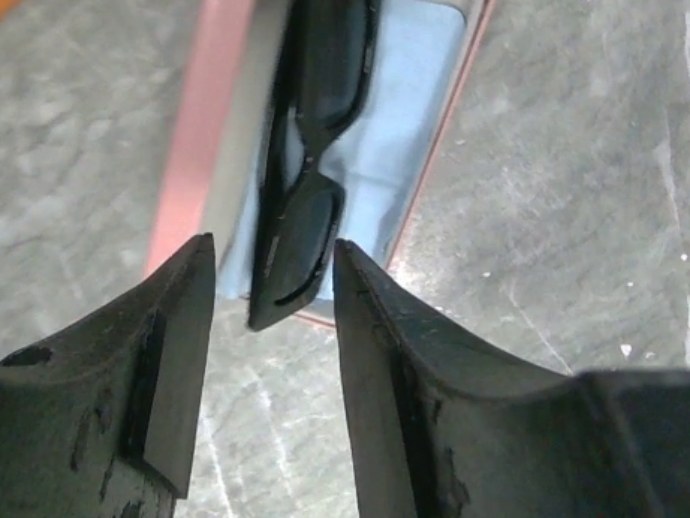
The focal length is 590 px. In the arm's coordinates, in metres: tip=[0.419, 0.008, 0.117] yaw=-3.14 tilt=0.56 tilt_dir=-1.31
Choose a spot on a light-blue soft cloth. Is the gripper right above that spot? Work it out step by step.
Light-blue soft cloth: at (377, 159)
Spot straight below the gripper: (316, 164)
Gap right in the image: about 0.022 m
Gap up in the image: about -0.007 m
Image right, in the arm's axes = (cos(yaw), sin(yaw)) = (cos(-3.14), sin(-3.14)) = (-1.000, -0.002)
Image up, in the arm's axes = (-sin(yaw), cos(yaw)) = (0.002, -1.000)
Move = gap right * image right + gap up * image up = 0.022 * (-1.000, -0.002) + (-0.007) * (0.002, -1.000) = (-0.022, 0.007) m
Goal = tip + move = (0.419, 0.008) + (-0.022, 0.007) = (0.397, 0.015) m
Distance to move = sqrt((-0.022)^2 + 0.007^2) = 0.023 m
Lined up (within 0.02 m)? 0.023 >= 0.02, so no
